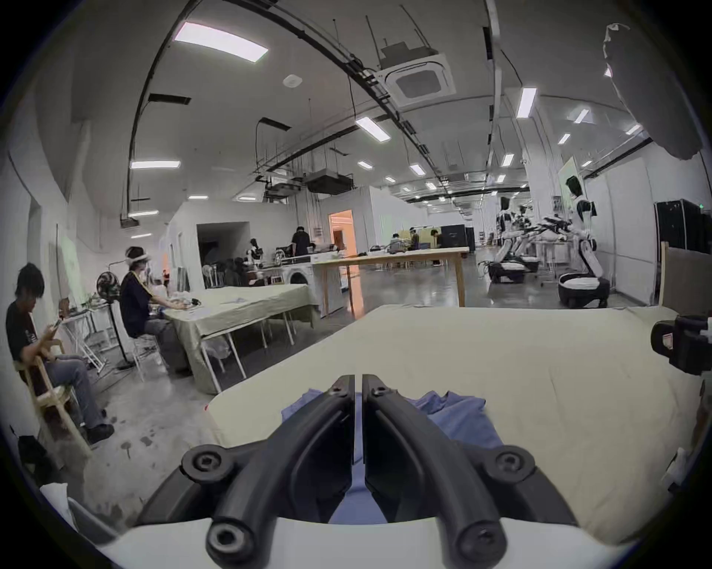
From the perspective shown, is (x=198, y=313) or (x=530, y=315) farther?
(x=198, y=313)

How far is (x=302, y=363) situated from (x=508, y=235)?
3.699 m

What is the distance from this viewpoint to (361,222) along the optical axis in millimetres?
7158

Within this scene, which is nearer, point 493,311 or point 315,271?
point 493,311

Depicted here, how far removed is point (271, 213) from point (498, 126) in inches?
318.59

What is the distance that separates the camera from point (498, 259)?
316.2cm

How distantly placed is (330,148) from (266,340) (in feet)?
24.596

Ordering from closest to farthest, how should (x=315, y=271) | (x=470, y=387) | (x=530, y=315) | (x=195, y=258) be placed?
(x=470, y=387) → (x=530, y=315) → (x=315, y=271) → (x=195, y=258)

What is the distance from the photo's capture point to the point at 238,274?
5.793m

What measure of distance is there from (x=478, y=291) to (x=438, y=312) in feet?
8.186

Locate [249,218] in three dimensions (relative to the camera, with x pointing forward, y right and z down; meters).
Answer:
(6.220, -3.569, -2.234)

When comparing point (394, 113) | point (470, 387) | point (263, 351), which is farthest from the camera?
point (394, 113)

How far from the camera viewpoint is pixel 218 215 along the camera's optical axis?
215.37 inches

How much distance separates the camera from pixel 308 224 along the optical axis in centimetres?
751.8

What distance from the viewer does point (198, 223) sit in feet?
16.444

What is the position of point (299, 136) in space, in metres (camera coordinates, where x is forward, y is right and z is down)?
(5.487, -1.797, -4.737)

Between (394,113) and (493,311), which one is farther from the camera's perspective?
(394,113)

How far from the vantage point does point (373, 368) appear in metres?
0.652

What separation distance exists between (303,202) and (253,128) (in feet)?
10.903

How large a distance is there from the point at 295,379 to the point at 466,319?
78.7 cm

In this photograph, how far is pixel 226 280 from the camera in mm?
5834

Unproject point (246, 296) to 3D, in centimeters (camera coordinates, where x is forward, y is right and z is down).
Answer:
(172.6, -98.8, 9.7)

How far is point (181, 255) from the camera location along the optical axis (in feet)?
15.874
